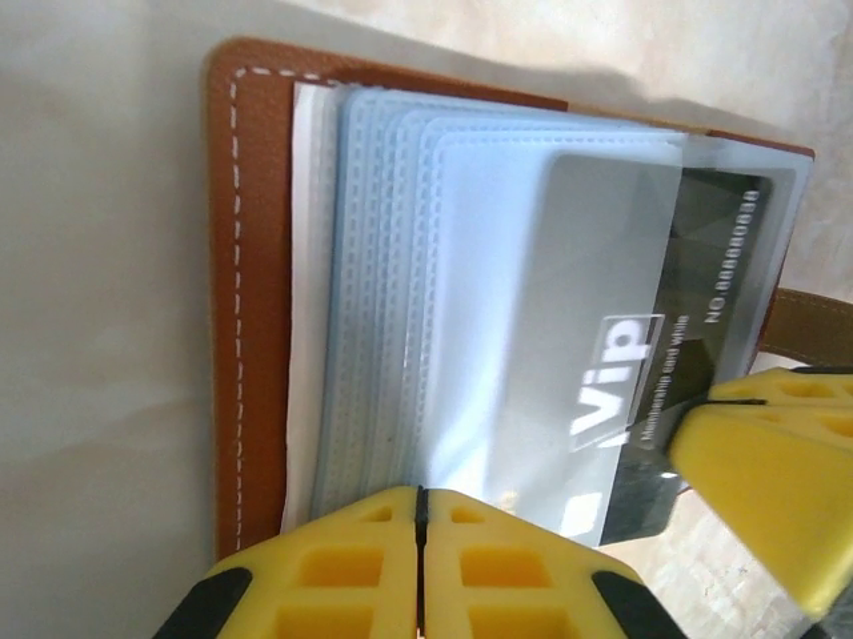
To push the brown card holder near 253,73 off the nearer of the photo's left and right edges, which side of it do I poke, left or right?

Right

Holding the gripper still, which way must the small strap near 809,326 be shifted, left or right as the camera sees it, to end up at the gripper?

Left

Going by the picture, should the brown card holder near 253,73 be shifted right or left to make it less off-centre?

Right

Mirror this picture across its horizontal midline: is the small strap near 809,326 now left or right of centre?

Right

